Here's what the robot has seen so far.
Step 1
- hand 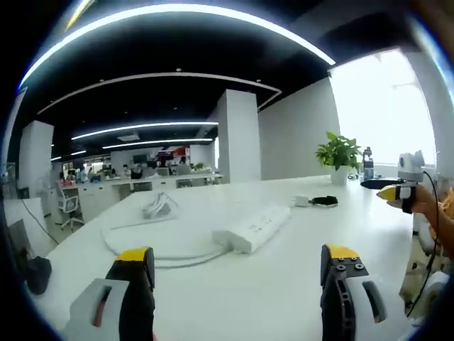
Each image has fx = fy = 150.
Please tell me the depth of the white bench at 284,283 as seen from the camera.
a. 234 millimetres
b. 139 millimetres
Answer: b.
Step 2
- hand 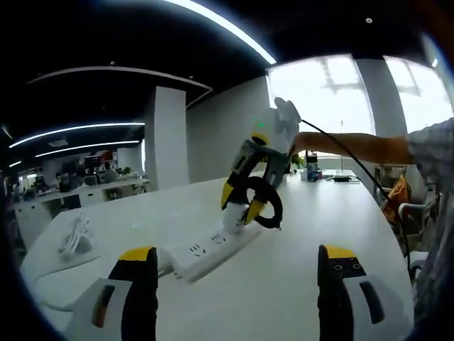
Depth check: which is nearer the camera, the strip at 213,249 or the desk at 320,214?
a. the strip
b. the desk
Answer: a.
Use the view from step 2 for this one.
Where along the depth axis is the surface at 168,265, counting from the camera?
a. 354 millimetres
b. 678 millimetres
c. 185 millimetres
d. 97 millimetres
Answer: c.
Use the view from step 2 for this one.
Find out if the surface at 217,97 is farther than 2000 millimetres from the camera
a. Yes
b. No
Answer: a.
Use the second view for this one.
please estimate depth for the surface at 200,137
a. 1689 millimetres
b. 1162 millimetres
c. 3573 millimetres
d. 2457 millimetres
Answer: c.
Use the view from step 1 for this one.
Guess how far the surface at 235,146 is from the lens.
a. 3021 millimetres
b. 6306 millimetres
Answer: a.
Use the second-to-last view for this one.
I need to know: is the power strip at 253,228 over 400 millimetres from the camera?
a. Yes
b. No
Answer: b.
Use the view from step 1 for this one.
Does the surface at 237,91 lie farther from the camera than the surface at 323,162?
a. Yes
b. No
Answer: a.
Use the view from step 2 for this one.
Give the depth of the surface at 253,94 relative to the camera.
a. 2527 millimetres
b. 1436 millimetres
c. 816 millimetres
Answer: a.
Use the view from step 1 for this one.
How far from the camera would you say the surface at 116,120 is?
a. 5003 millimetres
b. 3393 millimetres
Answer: b.
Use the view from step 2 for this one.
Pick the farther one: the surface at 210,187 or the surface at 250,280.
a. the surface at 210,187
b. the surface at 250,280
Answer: a.
